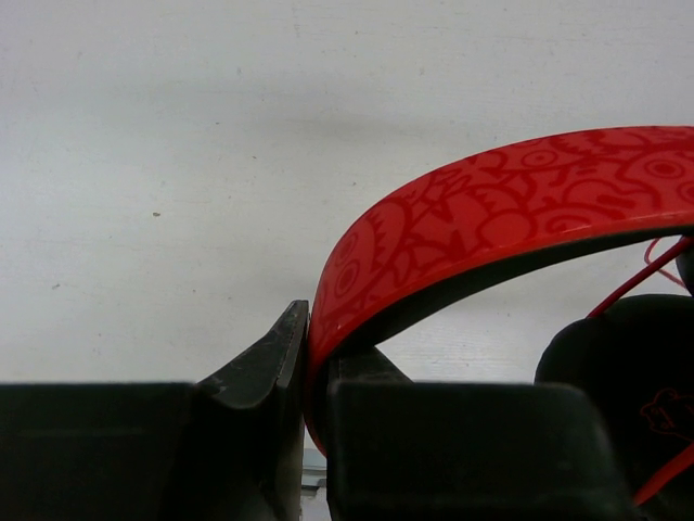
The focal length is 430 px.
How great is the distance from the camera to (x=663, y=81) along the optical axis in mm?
372

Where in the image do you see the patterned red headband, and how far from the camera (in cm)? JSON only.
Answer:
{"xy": [488, 207], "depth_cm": 8.0}

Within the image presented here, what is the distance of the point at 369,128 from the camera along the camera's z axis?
15.20 inches

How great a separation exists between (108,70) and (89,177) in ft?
0.338

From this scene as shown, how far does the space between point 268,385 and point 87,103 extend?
43.1 centimetres

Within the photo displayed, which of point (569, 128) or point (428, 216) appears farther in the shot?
point (569, 128)

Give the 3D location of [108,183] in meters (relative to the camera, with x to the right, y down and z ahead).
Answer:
(-0.217, -0.076, 0.399)

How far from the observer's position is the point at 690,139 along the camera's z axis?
8.0 cm

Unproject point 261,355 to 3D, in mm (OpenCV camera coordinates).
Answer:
(-17, 20, 94)

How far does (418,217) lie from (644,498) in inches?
4.88

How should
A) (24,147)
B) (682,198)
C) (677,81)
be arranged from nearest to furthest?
(682,198) < (677,81) < (24,147)

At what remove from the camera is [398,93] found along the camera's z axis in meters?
0.384

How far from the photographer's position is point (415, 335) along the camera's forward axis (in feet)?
1.264

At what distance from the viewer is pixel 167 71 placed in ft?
1.296

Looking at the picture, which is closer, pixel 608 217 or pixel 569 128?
pixel 608 217

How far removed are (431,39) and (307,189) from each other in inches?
6.91

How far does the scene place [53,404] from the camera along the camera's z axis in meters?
0.033

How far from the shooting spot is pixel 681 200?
68mm
